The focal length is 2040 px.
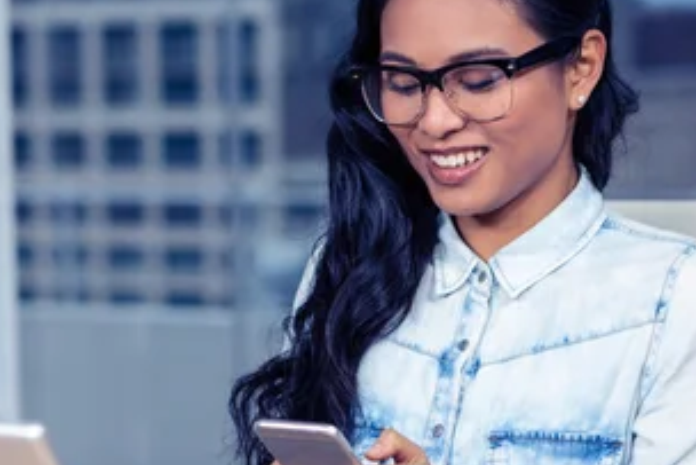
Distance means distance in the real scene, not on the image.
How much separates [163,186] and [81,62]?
23.5 inches

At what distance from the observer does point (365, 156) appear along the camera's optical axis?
5.94 ft

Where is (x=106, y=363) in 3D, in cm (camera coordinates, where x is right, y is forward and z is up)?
(-73, 611, -39)

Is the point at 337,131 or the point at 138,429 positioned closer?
the point at 337,131

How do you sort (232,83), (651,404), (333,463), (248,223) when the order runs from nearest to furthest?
(333,463), (651,404), (232,83), (248,223)

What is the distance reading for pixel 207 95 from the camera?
244 inches

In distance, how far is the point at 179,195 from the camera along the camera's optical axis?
6.10 meters

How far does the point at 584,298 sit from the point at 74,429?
14.5 feet

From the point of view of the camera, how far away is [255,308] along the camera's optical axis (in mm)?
5300

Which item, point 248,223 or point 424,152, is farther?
point 248,223

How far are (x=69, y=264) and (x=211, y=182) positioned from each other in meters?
0.52

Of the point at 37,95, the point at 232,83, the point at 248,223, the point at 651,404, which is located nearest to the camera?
the point at 651,404

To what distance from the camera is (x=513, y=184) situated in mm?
1664

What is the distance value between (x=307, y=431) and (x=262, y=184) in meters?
4.85

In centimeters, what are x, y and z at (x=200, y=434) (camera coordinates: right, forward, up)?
(-42, 572, -57)

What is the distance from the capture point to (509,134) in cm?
163

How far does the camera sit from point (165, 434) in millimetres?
5760

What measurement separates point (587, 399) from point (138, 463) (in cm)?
421

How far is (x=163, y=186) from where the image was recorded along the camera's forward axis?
6101 millimetres

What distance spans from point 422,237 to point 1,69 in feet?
5.90

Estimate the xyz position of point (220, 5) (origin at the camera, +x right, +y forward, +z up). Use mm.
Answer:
(-399, 6425, 712)

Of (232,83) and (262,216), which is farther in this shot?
(262,216)

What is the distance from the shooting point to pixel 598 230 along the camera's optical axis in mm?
1720
